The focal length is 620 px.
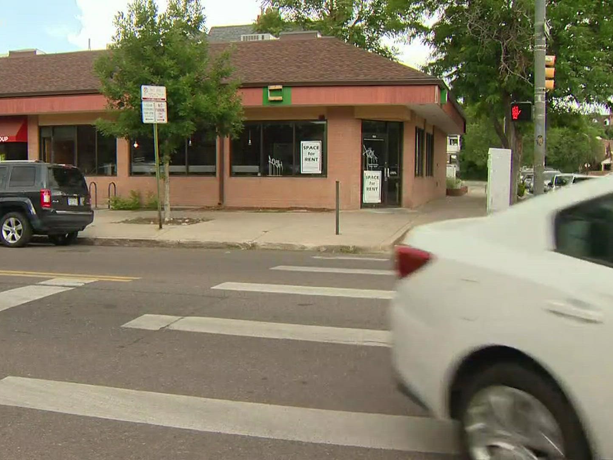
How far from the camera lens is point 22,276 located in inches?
362

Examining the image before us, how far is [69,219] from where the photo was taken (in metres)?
13.3

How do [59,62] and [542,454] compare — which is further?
[59,62]

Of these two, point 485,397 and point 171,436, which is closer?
point 485,397

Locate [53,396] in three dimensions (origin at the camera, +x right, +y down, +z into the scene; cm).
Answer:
(-183, 120, 454)

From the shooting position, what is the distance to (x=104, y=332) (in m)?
6.19

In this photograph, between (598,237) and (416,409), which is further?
(416,409)

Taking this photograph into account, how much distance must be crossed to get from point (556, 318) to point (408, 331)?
965mm

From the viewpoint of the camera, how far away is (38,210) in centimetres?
1292

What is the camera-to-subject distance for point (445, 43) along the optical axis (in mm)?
21316

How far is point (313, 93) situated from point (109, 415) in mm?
14795

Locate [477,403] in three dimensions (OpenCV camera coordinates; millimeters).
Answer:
(829, 839, 2989)

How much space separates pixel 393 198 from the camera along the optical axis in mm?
19963

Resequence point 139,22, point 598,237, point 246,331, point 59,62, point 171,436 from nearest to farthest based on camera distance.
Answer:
1. point 598,237
2. point 171,436
3. point 246,331
4. point 139,22
5. point 59,62

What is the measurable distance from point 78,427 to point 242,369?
4.63ft

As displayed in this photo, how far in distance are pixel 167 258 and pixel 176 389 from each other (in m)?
6.85

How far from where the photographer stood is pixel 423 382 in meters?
3.28

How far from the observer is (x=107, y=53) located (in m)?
19.4

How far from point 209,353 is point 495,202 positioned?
32.4 ft

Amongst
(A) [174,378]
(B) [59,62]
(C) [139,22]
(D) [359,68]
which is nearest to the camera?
(A) [174,378]

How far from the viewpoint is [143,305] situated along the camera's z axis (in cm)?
728

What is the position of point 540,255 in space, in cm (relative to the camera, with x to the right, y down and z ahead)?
(108, 12, 285)

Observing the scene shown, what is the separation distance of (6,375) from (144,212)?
49.4ft
